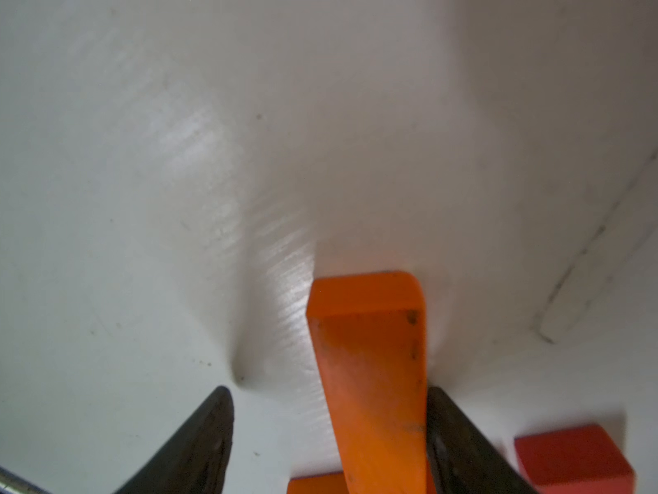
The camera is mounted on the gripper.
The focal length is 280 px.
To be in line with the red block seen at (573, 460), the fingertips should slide 0.08 metres to the right.
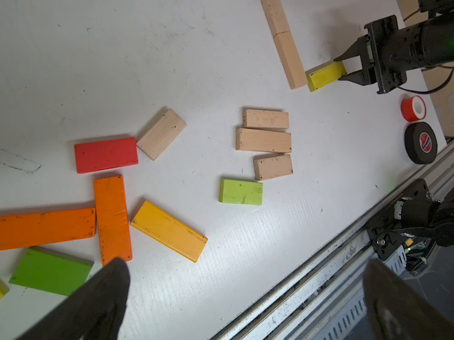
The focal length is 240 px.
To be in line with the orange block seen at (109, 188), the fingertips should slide 0.15 metres to the left.
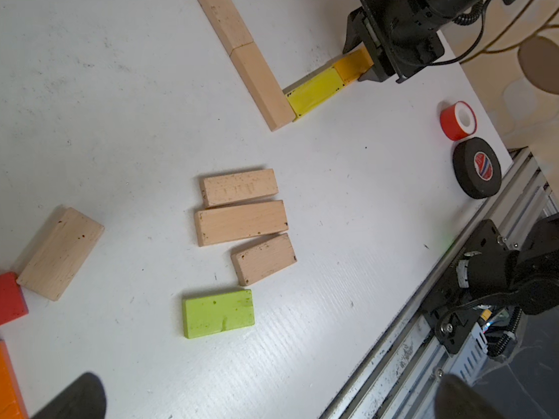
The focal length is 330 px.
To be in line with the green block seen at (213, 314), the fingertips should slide 0.05 metres to the left.
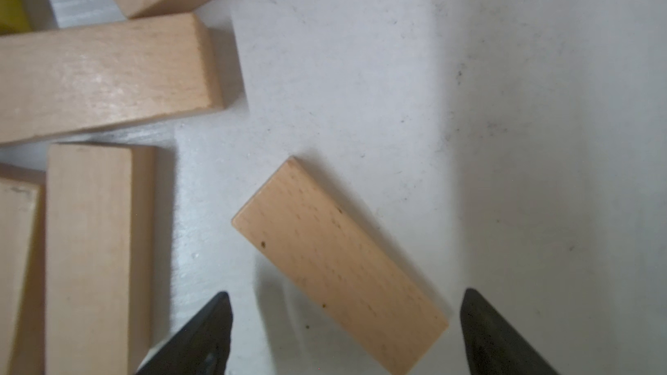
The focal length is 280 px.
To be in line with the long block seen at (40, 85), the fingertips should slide 0.10 metres to the left.
